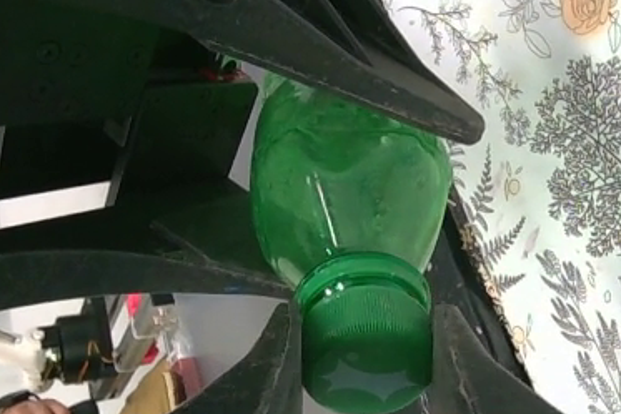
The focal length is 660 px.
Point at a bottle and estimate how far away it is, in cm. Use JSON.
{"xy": [350, 183], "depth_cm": 16.7}
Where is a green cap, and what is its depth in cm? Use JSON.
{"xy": [365, 301], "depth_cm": 13.7}
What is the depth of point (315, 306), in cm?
14.0
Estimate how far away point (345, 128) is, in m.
0.177
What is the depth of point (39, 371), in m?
1.000
